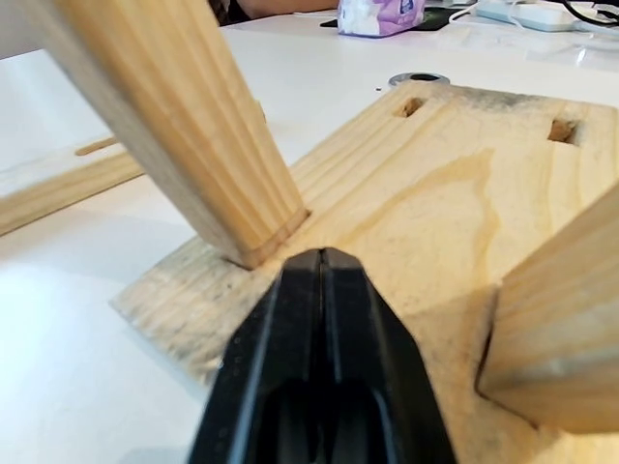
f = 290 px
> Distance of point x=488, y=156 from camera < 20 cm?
yes
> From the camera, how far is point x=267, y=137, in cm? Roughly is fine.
Depth: 10 cm.
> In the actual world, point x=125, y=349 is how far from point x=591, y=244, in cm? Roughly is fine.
Roughly 13 cm.
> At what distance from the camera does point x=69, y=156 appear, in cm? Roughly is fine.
About 18 cm from the camera.
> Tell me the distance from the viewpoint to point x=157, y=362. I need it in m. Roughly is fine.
Approximately 0.09 m.
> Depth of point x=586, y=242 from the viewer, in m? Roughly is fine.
0.06 m, roughly.
